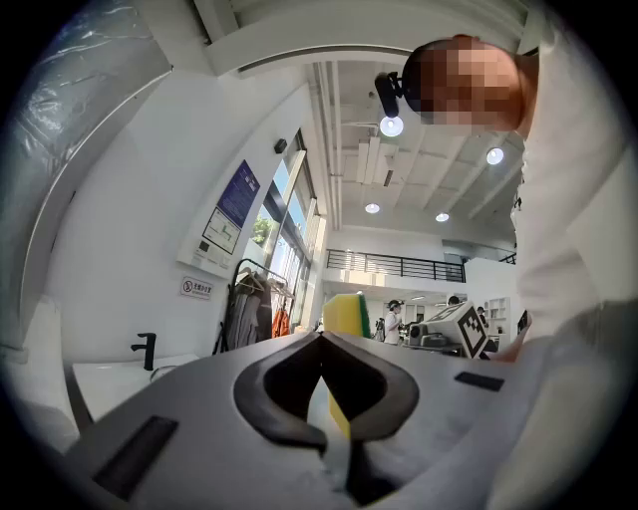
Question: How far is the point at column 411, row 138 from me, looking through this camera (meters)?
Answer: About 2.72 meters.

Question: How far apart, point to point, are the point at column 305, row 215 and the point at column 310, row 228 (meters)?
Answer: My estimate is 0.41 meters.

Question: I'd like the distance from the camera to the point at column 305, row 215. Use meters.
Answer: I'd say 4.07 meters.

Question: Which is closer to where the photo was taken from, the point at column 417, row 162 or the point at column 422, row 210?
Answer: The point at column 417, row 162 is closer to the camera.

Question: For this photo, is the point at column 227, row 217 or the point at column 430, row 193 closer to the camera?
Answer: The point at column 227, row 217, by the look of it.

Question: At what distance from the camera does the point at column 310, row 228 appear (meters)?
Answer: I'd estimate 4.27 meters.

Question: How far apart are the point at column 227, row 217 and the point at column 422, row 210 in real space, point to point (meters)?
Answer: 6.57 meters

